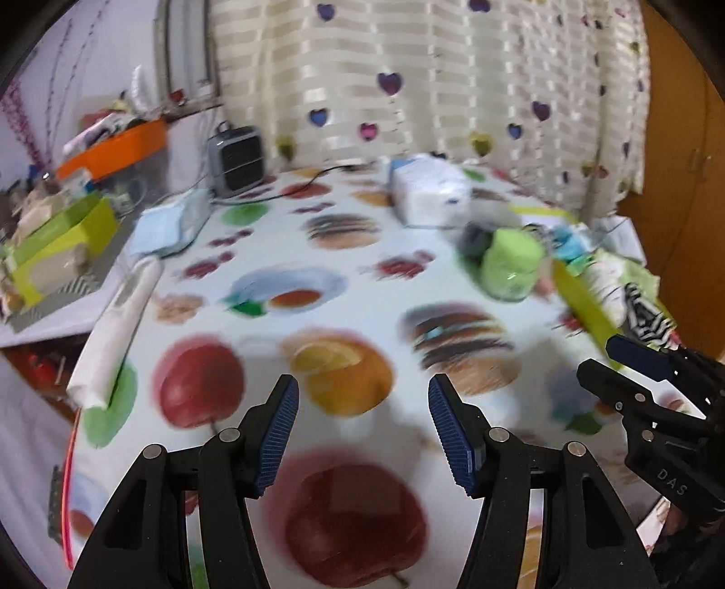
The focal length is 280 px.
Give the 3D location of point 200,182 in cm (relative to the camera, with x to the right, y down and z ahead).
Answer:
(-36.9, -28.5, 51.5)

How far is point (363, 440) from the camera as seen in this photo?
6.57 inches

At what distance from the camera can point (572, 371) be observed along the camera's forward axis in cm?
19.4

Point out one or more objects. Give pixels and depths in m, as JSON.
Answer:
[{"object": "box", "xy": [584, 298], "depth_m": 0.225}]

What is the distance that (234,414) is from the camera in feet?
0.579

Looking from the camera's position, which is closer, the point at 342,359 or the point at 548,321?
the point at 342,359

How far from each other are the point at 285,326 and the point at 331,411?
9.0 cm

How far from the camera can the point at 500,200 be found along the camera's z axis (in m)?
0.460

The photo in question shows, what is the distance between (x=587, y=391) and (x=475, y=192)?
1.398 feet

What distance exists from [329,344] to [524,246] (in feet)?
0.649

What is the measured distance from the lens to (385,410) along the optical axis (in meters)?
0.182

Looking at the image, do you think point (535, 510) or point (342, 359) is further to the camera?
point (342, 359)

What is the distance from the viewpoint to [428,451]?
0.159 meters

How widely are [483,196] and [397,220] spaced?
0.733 ft

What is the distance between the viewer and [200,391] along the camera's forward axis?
188 millimetres

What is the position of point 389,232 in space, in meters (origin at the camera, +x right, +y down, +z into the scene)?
(0.035, -0.096, 0.350)

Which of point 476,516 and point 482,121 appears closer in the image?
point 476,516

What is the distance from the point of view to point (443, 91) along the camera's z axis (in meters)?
0.497
